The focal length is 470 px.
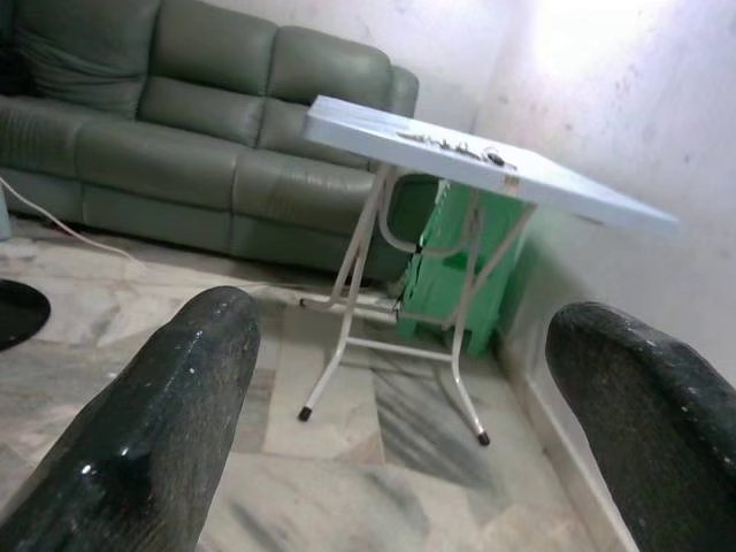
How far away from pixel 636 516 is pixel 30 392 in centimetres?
123.5

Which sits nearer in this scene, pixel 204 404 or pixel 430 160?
pixel 204 404

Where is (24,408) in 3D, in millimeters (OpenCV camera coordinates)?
(-722, 269, 970)

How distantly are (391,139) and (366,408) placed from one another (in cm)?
73.4

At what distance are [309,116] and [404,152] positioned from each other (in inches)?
6.85

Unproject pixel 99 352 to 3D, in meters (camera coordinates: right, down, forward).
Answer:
(-0.688, 0.185, 1.174)

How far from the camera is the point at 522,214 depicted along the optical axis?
45.43 inches

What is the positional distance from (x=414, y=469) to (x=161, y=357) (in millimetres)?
1140

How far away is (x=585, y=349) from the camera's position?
0.295 feet

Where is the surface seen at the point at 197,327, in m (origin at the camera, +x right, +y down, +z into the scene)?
(-0.029, 0.008, 0.078)

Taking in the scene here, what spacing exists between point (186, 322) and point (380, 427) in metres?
1.192

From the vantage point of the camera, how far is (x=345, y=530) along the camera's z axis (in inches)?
36.51

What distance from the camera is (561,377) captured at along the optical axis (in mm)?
98

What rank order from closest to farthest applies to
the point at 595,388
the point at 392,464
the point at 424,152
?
the point at 595,388, the point at 424,152, the point at 392,464

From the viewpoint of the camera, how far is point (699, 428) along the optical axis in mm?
62

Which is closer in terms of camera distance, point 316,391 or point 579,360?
point 579,360

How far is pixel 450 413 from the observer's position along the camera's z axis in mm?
1340

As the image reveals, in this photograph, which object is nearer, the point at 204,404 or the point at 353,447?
the point at 204,404

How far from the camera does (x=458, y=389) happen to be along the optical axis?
52.02 inches

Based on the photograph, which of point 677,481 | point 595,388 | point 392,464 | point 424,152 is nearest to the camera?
point 677,481

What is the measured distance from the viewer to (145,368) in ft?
0.221

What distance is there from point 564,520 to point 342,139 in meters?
0.992

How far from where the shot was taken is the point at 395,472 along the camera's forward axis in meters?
1.089
